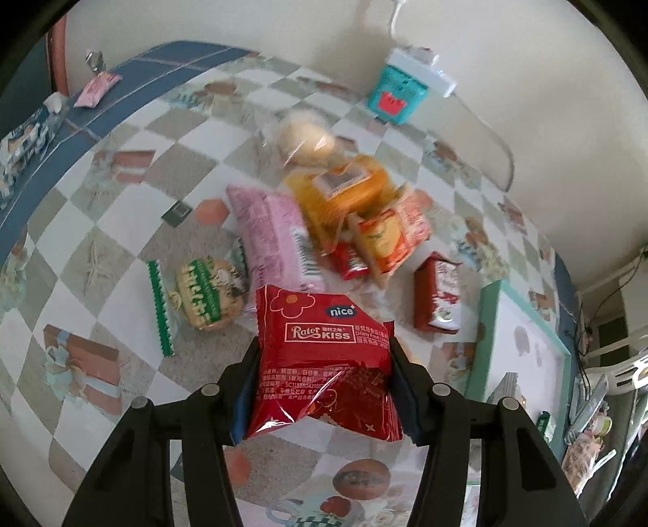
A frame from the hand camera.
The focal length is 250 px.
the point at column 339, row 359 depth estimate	9 centimeters
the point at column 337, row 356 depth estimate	9 centimeters
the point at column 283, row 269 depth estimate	15 centimeters
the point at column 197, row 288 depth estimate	15 centimeters
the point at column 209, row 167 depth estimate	21 centimeters
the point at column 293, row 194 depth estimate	20 centimeters
